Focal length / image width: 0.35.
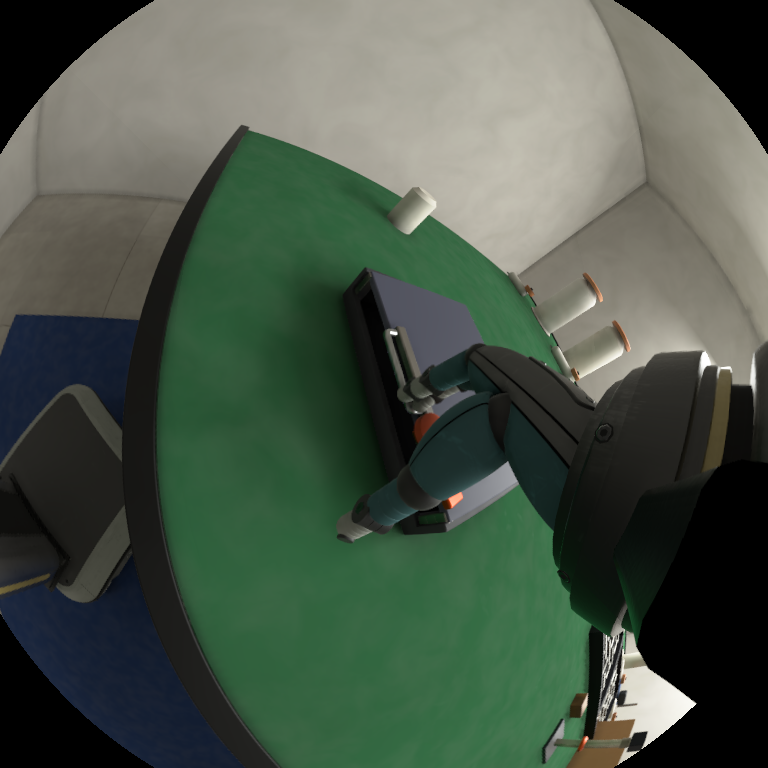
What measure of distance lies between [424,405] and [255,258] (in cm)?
22.7

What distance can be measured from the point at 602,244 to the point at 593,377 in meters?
1.385

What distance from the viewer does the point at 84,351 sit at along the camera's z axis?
0.519 m

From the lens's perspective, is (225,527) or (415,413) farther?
(415,413)

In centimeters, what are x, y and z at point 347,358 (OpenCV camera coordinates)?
(-3.6, -2.5, 26.0)

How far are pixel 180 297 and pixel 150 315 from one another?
1.42 inches

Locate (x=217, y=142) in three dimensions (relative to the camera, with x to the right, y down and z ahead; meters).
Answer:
(-0.881, -1.278, 0.814)

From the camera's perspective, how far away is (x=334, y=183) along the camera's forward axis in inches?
18.01

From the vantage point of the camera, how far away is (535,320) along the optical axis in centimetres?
110.6

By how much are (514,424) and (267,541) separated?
0.163m

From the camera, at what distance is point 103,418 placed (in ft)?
1.316

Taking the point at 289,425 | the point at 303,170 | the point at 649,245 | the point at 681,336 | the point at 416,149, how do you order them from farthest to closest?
the point at 649,245
the point at 681,336
the point at 416,149
the point at 303,170
the point at 289,425

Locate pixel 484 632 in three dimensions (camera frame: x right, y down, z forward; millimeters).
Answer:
(113, 280, 197)

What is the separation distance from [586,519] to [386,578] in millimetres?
199

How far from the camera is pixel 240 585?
0.383ft

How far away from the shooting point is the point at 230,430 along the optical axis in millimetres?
162

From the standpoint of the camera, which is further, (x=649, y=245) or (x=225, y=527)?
(x=649, y=245)

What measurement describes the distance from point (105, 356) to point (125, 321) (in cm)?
16.6

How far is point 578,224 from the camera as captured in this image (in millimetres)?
1932

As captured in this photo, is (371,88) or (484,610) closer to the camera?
(484,610)

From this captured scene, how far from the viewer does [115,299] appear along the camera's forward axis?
25.96 inches

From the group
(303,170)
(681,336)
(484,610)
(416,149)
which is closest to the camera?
(484,610)

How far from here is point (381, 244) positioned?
43.0 cm
